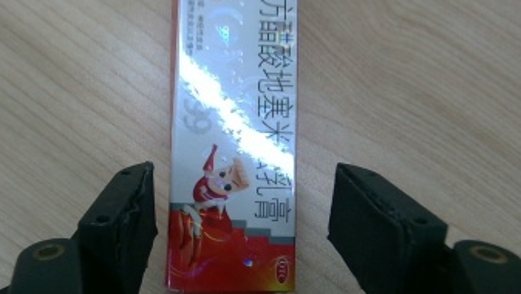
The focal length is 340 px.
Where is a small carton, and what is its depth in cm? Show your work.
Position in the image: (234, 107)
Endpoints: (172, 136), (295, 137)
Size in the image = √((295 - 172)² + (137 - 136)²) = 123 px
Actual size ≈ 4.0 cm
Distance from the camera = focal length × actual size / size in the image = 340 × 4.0 / 123 = 11.1 cm
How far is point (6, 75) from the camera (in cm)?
13.0
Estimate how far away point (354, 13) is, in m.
0.136
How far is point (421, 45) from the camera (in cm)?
13.6
